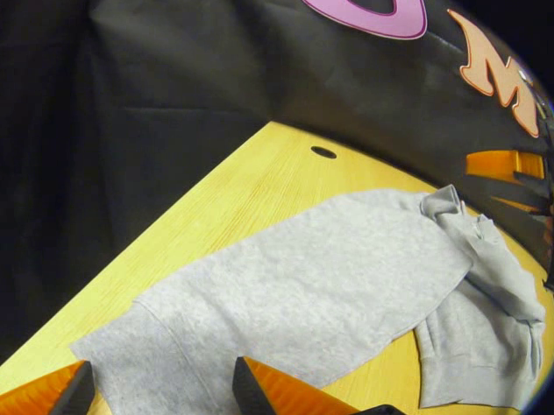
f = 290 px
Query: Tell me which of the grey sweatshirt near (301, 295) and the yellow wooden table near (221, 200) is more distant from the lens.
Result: Looks like the yellow wooden table.
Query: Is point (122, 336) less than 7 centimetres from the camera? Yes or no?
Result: no
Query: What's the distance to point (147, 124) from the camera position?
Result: That's 54.9 centimetres.
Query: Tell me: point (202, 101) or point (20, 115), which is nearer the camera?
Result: The closer one is point (20, 115).
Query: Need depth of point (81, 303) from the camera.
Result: About 14.5 centimetres.
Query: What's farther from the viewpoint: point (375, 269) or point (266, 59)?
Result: Point (266, 59) is farther.
